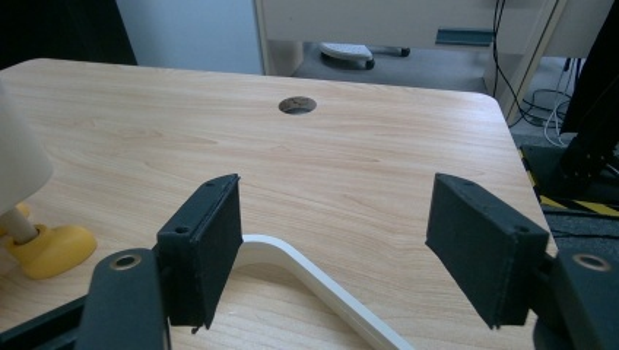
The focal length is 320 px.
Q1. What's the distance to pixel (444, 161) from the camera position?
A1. It's roughly 31.3 cm from the lens.

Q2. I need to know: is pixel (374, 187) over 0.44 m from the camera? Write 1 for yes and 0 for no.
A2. 0

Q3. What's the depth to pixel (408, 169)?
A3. The depth is 30.4 cm.

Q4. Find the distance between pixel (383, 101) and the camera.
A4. Estimated at 41.3 cm.

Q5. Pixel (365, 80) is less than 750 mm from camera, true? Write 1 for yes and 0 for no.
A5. 0

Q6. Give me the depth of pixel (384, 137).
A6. I'd estimate 34.8 cm.

